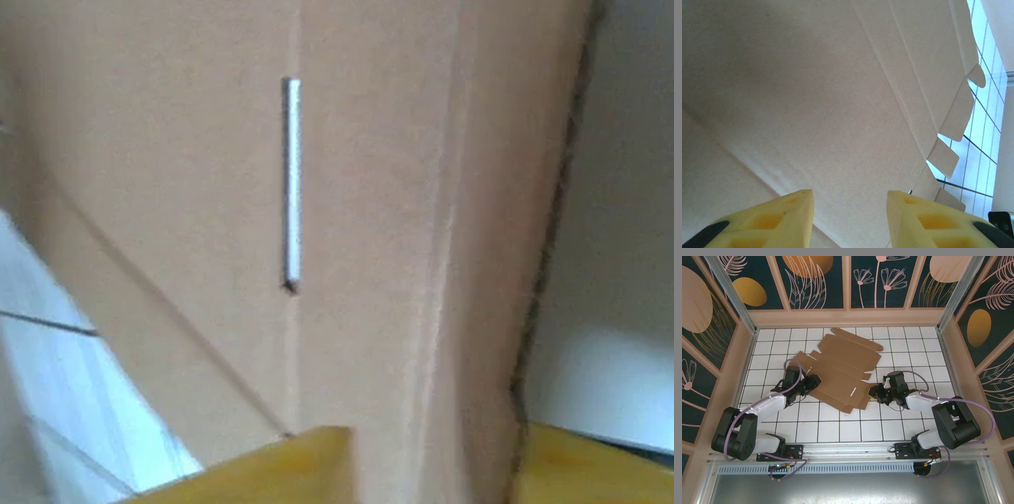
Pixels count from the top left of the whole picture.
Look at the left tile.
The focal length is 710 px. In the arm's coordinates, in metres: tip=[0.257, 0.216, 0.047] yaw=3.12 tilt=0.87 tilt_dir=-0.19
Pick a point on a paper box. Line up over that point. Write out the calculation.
Paper box: at (163, 34)
Spot straight below the gripper: (582, 366)
Gap right in the image ≈ -0.133 m
Gap up in the image ≈ 0.045 m
Image right, in the arm's axes = (cos(yaw), sin(yaw)) = (cos(3.12), sin(3.12)) = (-1.000, 0.022)
Image up, in the arm's axes = (-sin(yaw), cos(yaw)) = (-0.022, -1.000)
Move = gap right · image right + gap up · image up = -0.133 · (-1.000, 0.022) + 0.045 · (-0.022, -1.000) = (0.132, -0.048) m
Goal = tip + move = (0.257, 0.216) + (0.132, -0.048) = (0.389, 0.168) m
Distance to move = √(0.132² + (-0.048)²) = 0.140 m
Lined up before the move (within 0.02 m)? 0.140 ≥ 0.02, so no
